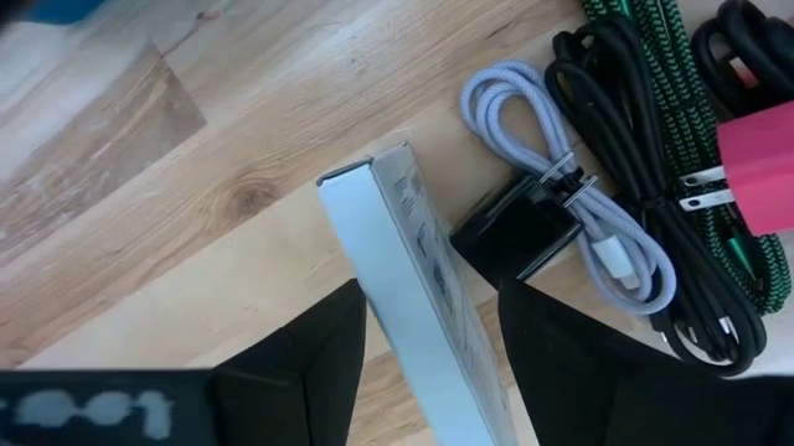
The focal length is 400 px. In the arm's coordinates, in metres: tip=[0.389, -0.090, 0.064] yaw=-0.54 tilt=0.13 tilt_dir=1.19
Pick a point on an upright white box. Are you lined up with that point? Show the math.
Upright white box: at (410, 297)
Spot straight below the gripper: (436, 297)
Offset right in the image ~ -0.008 m
Offset up in the image ~ 0.006 m
Image right, in the arm's axes = (cos(yaw), sin(yaw)) = (cos(-0.54), sin(-0.54)) = (0.858, -0.514)
Image up, in the arm's axes = (-sin(yaw), cos(yaw)) = (0.514, 0.858)
Move = offset right * image right + offset up * image up = -0.008 * (0.858, -0.514) + 0.006 * (0.514, 0.858) = (-0.004, 0.009) m
New position = tip + move = (0.389, -0.090) + (-0.004, 0.009) = (0.385, -0.081) m
Distance to move = sqrt((-0.004)**2 + 0.009**2) = 0.010 m
Lined up (within 0.02 m)? 0.010 < 0.02, so yes
